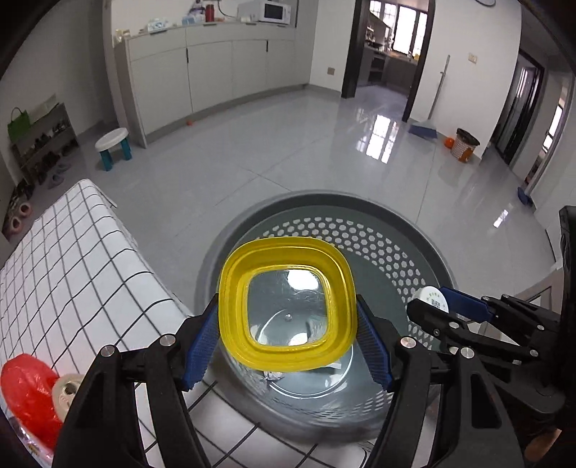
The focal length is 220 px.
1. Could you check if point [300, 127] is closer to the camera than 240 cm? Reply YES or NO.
YES
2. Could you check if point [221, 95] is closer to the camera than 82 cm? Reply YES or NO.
NO
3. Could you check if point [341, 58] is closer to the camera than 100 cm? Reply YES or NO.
NO
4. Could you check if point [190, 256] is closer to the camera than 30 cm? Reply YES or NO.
NO
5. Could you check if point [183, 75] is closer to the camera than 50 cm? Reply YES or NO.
NO
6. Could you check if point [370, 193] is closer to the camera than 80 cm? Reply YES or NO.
NO
